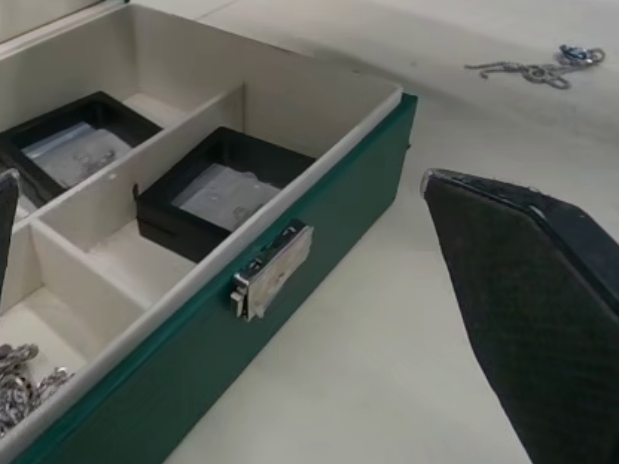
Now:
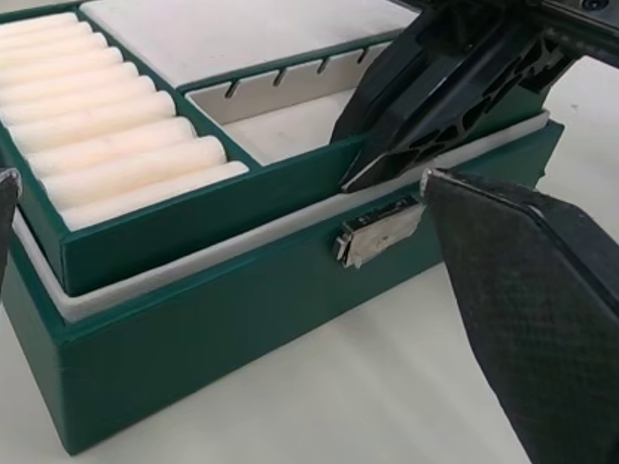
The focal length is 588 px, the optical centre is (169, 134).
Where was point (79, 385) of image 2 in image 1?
out of view
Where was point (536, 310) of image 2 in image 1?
on the gripper
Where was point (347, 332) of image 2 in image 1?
[265, 376]
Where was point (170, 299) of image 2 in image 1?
[53, 448]
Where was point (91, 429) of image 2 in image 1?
out of view
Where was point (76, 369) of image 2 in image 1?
out of view
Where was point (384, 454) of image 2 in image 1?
out of view
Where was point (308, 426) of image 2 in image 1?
out of view
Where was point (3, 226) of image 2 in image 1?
on the gripper
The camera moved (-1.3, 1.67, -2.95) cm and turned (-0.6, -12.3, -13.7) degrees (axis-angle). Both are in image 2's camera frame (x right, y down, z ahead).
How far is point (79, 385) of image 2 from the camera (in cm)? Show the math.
Same point in image 1: out of view, so can't triangulate
Estimated depth: about 15.9 cm
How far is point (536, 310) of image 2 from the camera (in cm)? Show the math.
Same point in image 1: it moves with the camera, so can't triangulate
Estimated depth: about 7.2 cm
